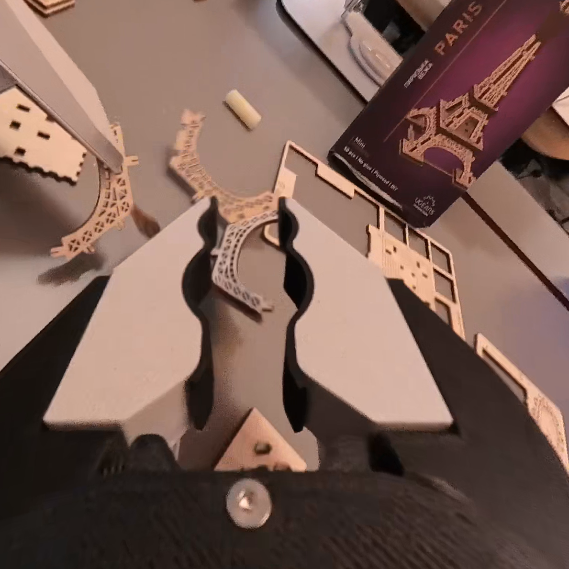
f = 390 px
Input: Compare the depth of the arches at (236,255) and the spot at (419,76). Which is farther?
Output: The more distant is the spot at (419,76).
Input: How far would I have to move to get from the spot at (402,221) to the purple kit box at (485,94) in a straight line?
Output: Estimated: 10.0 centimeters.
Input: Estimate the distance between the camera and the purple kit box at (485,94).
Output: It's roughly 25.6 centimeters from the lens.
